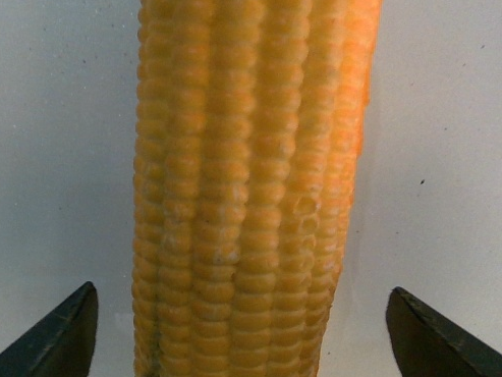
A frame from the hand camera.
In the wrist camera image, pointing straight at the corn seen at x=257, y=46 requires the gripper to move up.
